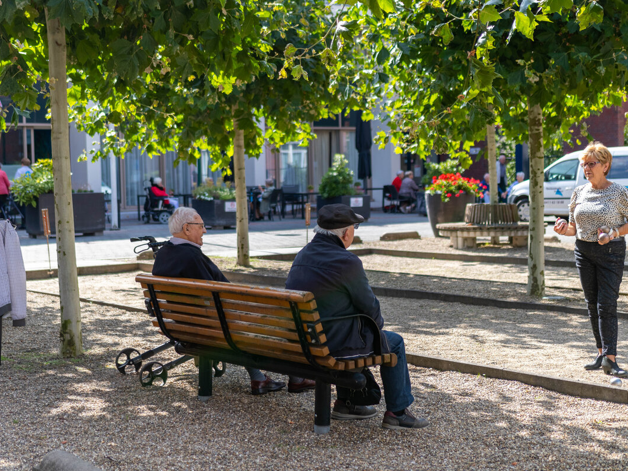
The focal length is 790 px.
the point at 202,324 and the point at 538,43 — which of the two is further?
the point at 538,43

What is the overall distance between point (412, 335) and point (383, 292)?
2.54 m

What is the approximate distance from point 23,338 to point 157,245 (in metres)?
2.05

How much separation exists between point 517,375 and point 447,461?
1647 millimetres

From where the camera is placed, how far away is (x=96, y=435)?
443 cm

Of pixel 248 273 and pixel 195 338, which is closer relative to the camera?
pixel 195 338

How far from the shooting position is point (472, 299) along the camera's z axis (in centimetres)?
894

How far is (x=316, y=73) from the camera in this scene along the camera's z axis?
11.1 metres

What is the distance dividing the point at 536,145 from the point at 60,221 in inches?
206

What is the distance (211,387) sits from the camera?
5.19m

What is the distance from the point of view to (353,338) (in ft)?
14.2

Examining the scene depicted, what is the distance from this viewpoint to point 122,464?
13.1 feet

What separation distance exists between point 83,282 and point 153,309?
633cm

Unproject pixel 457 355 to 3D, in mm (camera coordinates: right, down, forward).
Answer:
(1149, 963, 6337)

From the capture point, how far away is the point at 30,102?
635 centimetres

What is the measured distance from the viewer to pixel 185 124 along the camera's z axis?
35.2 ft

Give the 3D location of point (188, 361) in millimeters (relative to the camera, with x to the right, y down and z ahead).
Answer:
(-1018, 1015, 6329)

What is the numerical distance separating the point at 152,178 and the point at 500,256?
1387 centimetres

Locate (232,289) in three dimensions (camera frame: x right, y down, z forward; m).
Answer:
(-0.46, 0.31, 4.44)

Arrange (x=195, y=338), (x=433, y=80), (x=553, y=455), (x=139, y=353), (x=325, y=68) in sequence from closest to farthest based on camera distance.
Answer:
(x=553, y=455) → (x=195, y=338) → (x=139, y=353) → (x=433, y=80) → (x=325, y=68)

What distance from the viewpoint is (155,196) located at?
2332 centimetres

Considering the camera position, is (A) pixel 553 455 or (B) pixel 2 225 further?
(B) pixel 2 225

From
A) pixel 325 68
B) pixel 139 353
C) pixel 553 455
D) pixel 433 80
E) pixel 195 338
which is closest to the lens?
pixel 553 455
